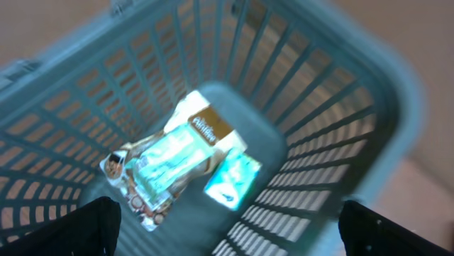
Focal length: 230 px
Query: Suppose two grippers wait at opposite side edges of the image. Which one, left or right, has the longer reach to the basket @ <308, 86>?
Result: left
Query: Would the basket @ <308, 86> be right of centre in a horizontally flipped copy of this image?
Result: no
